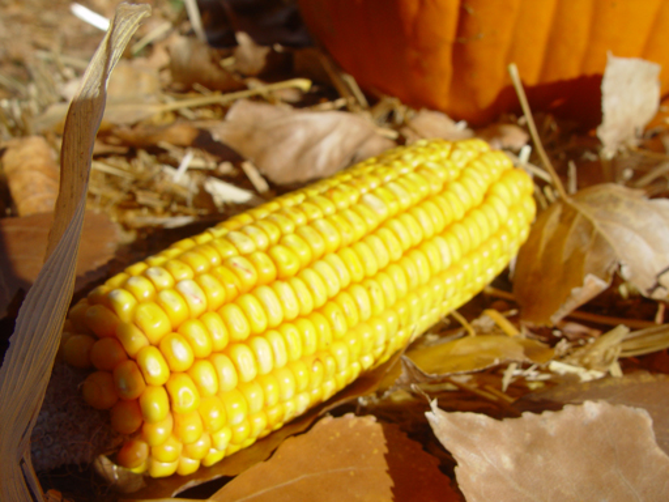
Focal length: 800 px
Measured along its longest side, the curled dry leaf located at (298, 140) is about 0.069 metres.
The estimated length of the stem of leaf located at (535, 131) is 0.054 metres.
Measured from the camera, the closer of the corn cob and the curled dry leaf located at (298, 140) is the corn cob.
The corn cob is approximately 0.053 metres in width.
